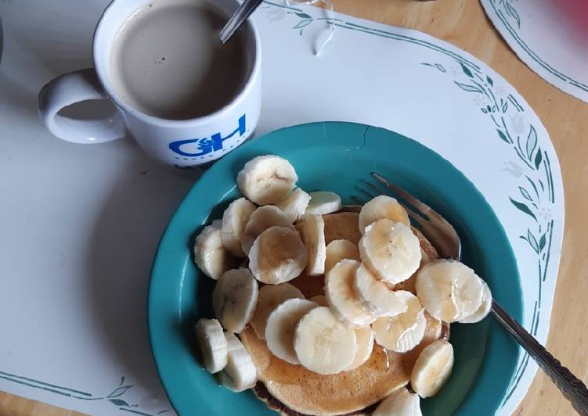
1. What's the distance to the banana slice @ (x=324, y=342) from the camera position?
Depth: 43.9 centimeters.
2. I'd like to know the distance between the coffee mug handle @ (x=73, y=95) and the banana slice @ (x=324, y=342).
approx 17.6 centimeters
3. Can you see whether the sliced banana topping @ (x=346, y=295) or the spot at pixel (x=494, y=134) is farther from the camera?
That's the spot at pixel (x=494, y=134).
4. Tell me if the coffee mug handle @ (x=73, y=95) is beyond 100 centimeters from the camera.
No
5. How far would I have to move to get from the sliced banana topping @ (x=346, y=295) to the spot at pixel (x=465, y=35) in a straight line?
approx 20.3 centimeters
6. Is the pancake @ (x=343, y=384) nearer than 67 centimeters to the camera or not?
Yes
